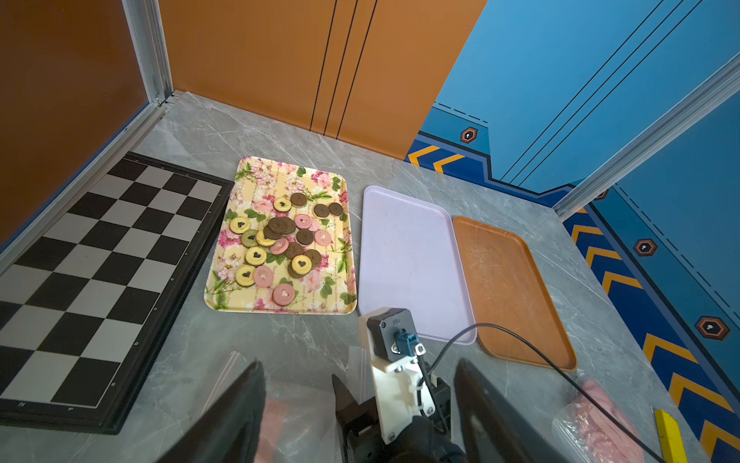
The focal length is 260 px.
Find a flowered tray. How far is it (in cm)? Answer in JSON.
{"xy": [266, 179], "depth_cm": 50.3}
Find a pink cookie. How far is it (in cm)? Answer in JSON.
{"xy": [283, 294], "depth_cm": 37.6}
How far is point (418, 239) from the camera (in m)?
0.551
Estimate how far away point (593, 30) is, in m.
0.534
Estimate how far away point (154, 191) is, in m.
0.373
